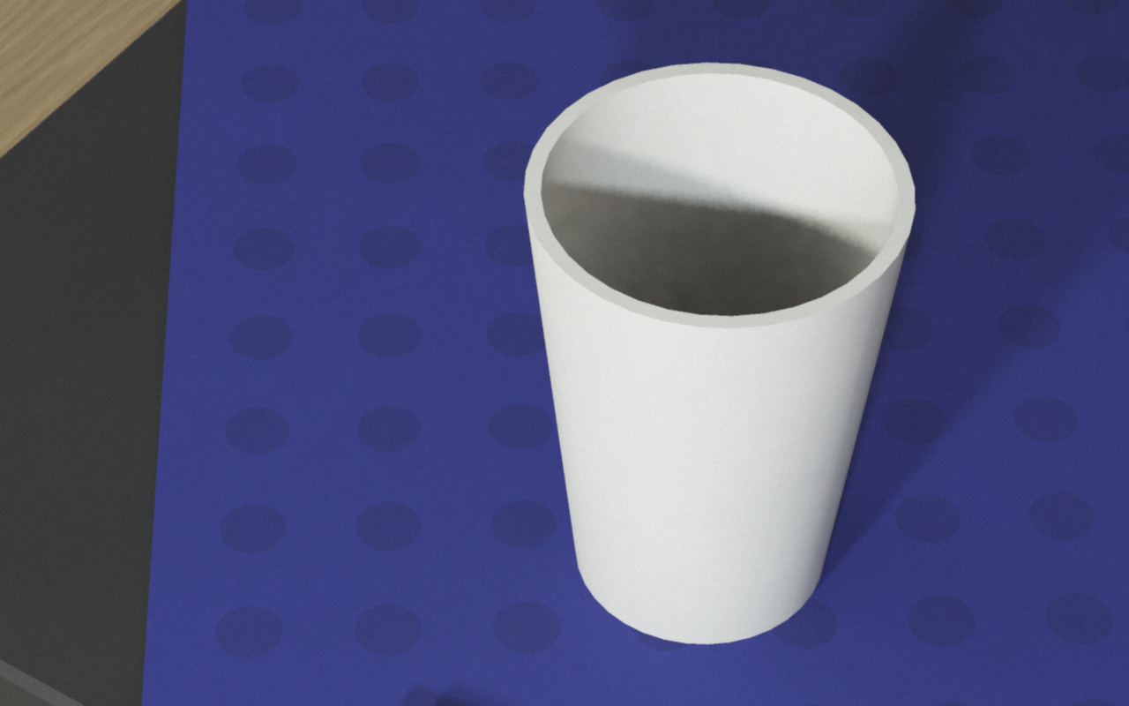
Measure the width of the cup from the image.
~0.062 meters.
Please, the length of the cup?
~0.110 meters.
